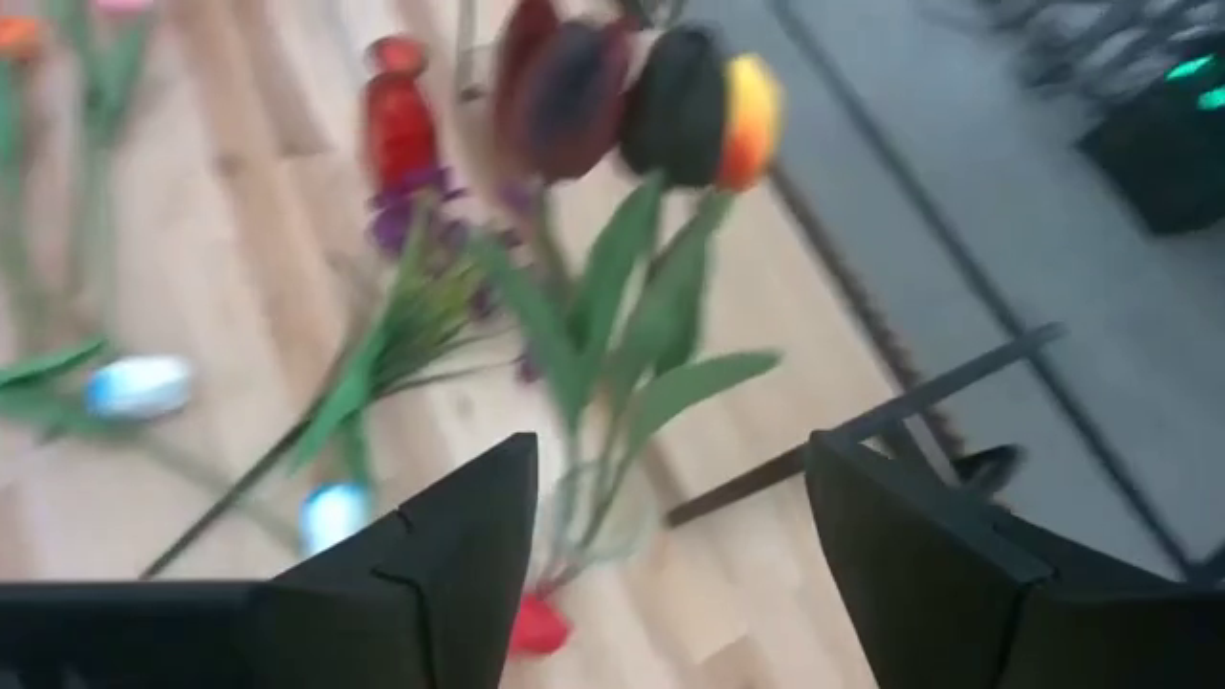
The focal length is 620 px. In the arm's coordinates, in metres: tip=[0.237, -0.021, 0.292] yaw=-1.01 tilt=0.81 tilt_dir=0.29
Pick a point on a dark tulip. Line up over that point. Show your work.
Dark tulip: at (653, 131)
Going straight down, the gripper lands at: (496, 574)
Gap right in the image ≈ 0.003 m
Gap up in the image ≈ 0.087 m
Image right, in the arm's axes = (cos(yaw), sin(yaw)) = (cos(-1.01), sin(-1.01)) = (0.532, -0.847)
Image up, in the arm's axes = (-sin(yaw), cos(yaw)) = (0.847, 0.532)
Move = gap right × image right + gap up × image up = 0.003 × (0.532, -0.847) + 0.087 × (0.847, 0.532) = (0.075, 0.044) m
Target = tip + move = (0.237, -0.021) + (0.075, 0.044) = (0.312, 0.023) m
Distance to move = √(0.075² + 0.044²) = 0.087 m
Lined up already (within 0.02 m)? 0.087 ≥ 0.02, so no
